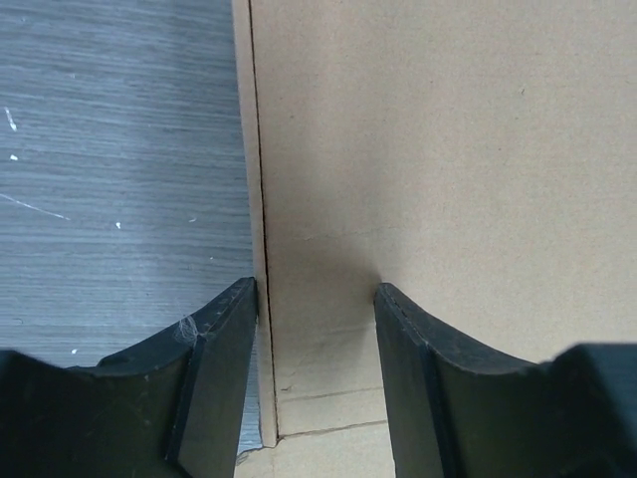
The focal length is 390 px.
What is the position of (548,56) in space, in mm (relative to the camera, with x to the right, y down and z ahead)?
(86, -69, 144)

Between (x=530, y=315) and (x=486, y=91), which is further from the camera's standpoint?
(x=530, y=315)

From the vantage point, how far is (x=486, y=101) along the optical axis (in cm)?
14.4

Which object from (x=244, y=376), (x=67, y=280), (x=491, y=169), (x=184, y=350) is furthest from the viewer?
(x=67, y=280)

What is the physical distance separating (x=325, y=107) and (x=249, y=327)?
0.082m

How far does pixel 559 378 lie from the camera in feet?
0.134

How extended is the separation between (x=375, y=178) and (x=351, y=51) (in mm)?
46

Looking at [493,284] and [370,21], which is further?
[493,284]

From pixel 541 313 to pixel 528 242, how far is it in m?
0.033

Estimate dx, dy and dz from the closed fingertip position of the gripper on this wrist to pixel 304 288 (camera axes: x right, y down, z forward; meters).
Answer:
(-0.004, 0.001, 0.001)

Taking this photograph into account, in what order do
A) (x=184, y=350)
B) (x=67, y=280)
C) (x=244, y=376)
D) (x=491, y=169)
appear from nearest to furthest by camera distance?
1. (x=184, y=350)
2. (x=244, y=376)
3. (x=491, y=169)
4. (x=67, y=280)

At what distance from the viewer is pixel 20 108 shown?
181mm

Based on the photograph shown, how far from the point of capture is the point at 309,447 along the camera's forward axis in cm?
16.5

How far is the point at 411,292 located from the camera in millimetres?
155

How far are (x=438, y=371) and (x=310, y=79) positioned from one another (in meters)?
0.109

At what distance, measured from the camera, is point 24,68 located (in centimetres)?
17.8

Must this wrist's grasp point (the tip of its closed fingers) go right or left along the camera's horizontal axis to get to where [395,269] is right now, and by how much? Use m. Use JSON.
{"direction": "right", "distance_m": 0.032}

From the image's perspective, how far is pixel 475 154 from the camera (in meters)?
0.147

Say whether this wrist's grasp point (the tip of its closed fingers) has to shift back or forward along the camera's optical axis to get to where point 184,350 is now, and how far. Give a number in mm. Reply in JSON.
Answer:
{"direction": "back", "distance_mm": 69}

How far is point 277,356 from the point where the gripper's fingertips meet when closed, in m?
0.033

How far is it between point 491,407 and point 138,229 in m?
0.189

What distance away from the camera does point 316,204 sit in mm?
145

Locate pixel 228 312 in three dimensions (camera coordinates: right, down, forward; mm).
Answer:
(-25, 20, 107)

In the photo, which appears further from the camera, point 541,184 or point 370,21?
point 541,184

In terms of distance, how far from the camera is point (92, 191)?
192 millimetres

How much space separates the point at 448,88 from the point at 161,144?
13.6cm

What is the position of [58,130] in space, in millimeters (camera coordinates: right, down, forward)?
(-125, -53, 185)
